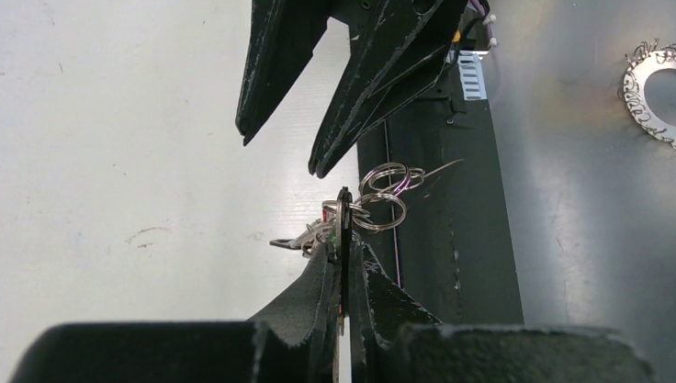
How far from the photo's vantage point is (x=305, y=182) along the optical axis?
44.6cm

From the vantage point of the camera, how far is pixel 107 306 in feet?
1.32

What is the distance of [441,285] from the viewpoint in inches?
16.37

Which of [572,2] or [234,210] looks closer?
[234,210]

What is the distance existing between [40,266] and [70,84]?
21.1 cm

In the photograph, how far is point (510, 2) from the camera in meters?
0.53

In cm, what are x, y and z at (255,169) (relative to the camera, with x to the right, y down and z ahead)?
(-9.1, -2.4, 44.9)

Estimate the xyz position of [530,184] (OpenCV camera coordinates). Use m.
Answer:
(0.224, -0.009, 0.454)

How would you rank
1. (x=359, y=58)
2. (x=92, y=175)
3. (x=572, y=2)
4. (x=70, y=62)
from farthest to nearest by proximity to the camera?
1. (x=572, y=2)
2. (x=70, y=62)
3. (x=92, y=175)
4. (x=359, y=58)

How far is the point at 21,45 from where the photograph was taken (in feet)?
1.60

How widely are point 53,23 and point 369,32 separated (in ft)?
1.72

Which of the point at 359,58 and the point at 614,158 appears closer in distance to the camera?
the point at 359,58

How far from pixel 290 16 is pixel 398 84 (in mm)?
54

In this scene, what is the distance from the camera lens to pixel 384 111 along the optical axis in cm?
17.8

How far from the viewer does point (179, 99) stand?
0.47 metres

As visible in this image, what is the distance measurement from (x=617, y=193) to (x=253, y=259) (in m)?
0.42

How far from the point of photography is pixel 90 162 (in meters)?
0.45

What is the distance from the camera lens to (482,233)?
0.43m

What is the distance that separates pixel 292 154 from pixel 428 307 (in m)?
0.22

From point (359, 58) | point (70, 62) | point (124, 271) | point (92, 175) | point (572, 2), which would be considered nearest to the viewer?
point (359, 58)

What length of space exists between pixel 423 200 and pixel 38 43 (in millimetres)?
491

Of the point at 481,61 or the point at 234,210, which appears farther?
the point at 481,61

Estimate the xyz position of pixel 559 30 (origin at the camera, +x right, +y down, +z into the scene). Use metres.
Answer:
(0.294, -0.213, 0.518)
